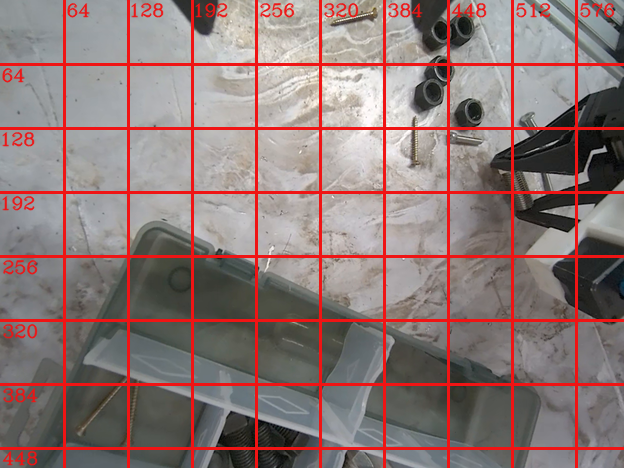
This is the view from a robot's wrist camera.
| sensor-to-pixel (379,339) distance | 22.2 cm |
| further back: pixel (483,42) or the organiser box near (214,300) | Pixel (483,42) |
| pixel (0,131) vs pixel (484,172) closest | Pixel (0,131) |
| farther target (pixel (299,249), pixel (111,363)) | Pixel (299,249) |
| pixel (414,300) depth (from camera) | 28.4 cm |
